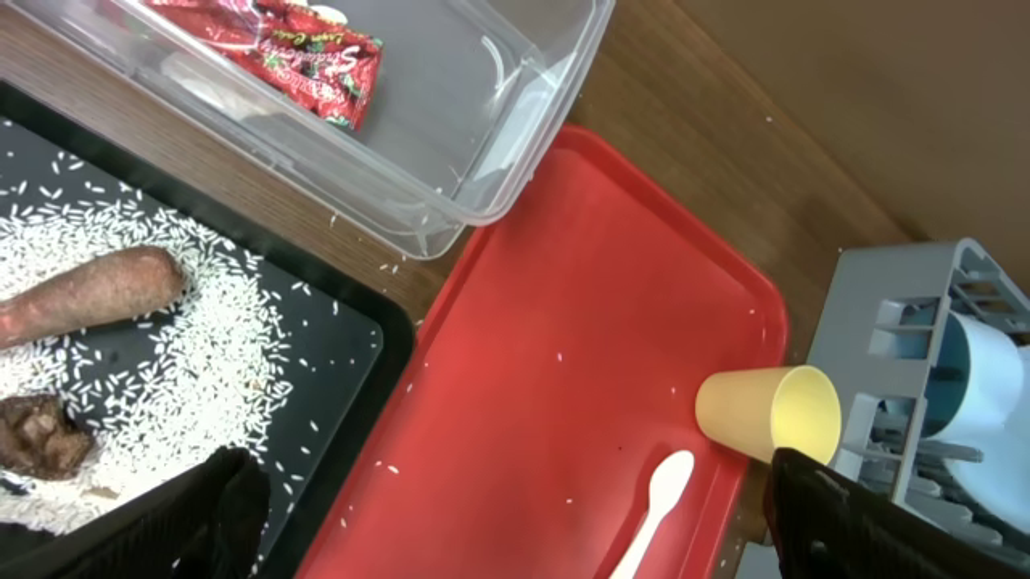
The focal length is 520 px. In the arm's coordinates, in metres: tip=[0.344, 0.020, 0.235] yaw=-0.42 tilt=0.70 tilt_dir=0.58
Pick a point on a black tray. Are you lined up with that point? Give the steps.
Black tray: at (338, 396)
Spot straight below the gripper: (344, 388)
Error right in the image ≈ -0.003 m
Error up in the image ≈ -0.005 m
Image right, in the arm's axes = (cos(yaw), sin(yaw)) = (cos(-0.42), sin(-0.42)) = (0.913, -0.408)
Image up, in the arm's axes = (-sin(yaw), cos(yaw)) = (0.408, 0.913)
Move = error right × image right + error up × image up = -0.003 × (0.913, -0.408) + (-0.005) × (0.408, 0.913) = (-0.005, -0.003) m
New position = tip + move = (0.344, 0.020) + (-0.005, -0.003) = (0.339, 0.017) m
Length of the move = √((-0.005)² + (-0.003)²) = 0.006 m
Lined up (within 0.02 m)? 0.006 < 0.02, so yes
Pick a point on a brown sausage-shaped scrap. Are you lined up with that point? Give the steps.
Brown sausage-shaped scrap: at (131, 282)
Spot straight below the gripper: (344, 388)
Error right in the image ≈ -0.105 m
Error up in the image ≈ 0.054 m
Image right, in the arm's axes = (cos(yaw), sin(yaw)) = (cos(-0.42), sin(-0.42)) = (0.913, -0.408)
Image up, in the arm's axes = (-sin(yaw), cos(yaw)) = (0.408, 0.913)
Move = error right × image right + error up × image up = -0.105 × (0.913, -0.408) + 0.054 × (0.408, 0.913) = (-0.074, 0.092) m
New position = tip + move = (0.344, 0.020) + (-0.074, 0.092) = (0.270, 0.112) m
Length of the move = √((-0.074)² + 0.092²) = 0.118 m
Lined up (within 0.02 m)? 0.118 ≥ 0.02, so no
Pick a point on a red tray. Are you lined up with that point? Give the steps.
Red tray: at (602, 304)
Spot straight below the gripper: (344, 388)
Error right in the image ≈ 0.187 m
Error up in the image ≈ 0.060 m
Image right, in the arm's axes = (cos(yaw), sin(yaw)) = (cos(-0.42), sin(-0.42)) = (0.913, -0.408)
Image up, in the arm's axes = (-sin(yaw), cos(yaw)) = (0.408, 0.913)
Move = error right × image right + error up × image up = 0.187 × (0.913, -0.408) + 0.060 × (0.408, 0.913) = (0.195, -0.022) m
New position = tip + move = (0.344, 0.020) + (0.195, -0.022) = (0.539, -0.002) m
Length of the move = √(0.195² + (-0.022)²) = 0.196 m
Lined up (within 0.02 m)? 0.196 ≥ 0.02, so no
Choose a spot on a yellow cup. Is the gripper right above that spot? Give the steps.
Yellow cup: at (766, 409)
Spot straight below the gripper: (344, 388)
Error right in the image ≈ 0.272 m
Error up in the image ≈ -0.014 m
Image right, in the arm's axes = (cos(yaw), sin(yaw)) = (cos(-0.42), sin(-0.42)) = (0.913, -0.408)
Image up, in the arm's axes = (-sin(yaw), cos(yaw)) = (0.408, 0.913)
Move = error right × image right + error up × image up = 0.272 × (0.913, -0.408) + (-0.014) × (0.408, 0.913) = (0.243, -0.124) m
New position = tip + move = (0.344, 0.020) + (0.243, -0.124) = (0.587, -0.104) m
Length of the move = √(0.243² + (-0.124)²) = 0.273 m
Lined up (within 0.02 m)? 0.273 ≥ 0.02, so no
